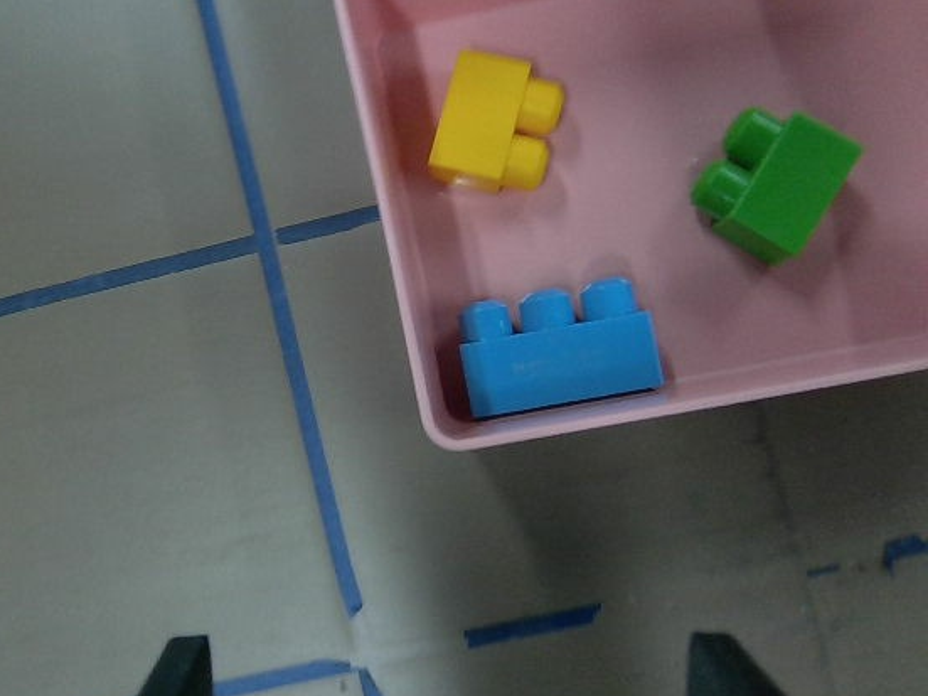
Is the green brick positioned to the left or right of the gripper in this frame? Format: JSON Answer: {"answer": "right"}
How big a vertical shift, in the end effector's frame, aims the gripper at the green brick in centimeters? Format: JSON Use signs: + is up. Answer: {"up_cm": 11.6}
